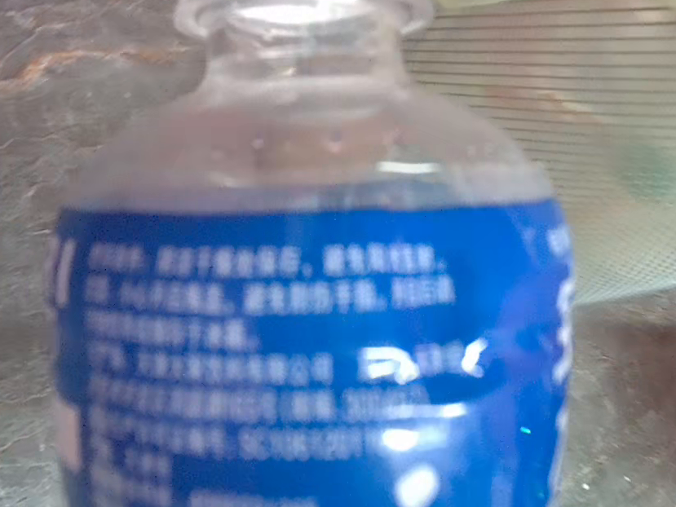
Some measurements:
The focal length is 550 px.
Looking at this photo, what's the depth of the point at (x=28, y=412) (millimetres)? Leave out the unit.
=> 231
How distant is the point at (x=109, y=50) from the point at (x=118, y=95) (millimetres)? Leave out the unit.
=> 27
Any idea how far the point at (x=557, y=402) is from the point at (x=28, y=412) (millimetres)? Leave out the unit.
=> 229
distance from camera to the point at (x=109, y=50) (millimetres)? Leave out the unit.
=> 288
